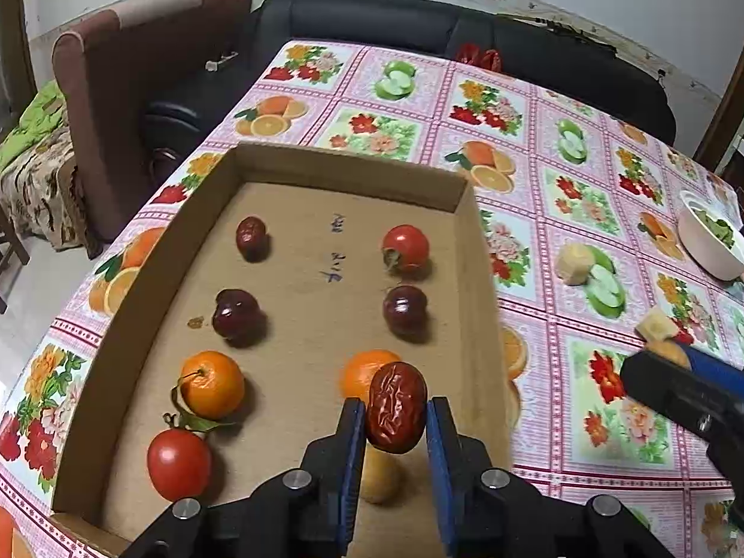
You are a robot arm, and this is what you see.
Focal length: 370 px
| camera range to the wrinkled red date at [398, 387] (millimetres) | 119 |
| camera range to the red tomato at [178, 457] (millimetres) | 131 |
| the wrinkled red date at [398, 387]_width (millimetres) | 19 |
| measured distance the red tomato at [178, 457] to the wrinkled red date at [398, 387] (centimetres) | 10.3 |
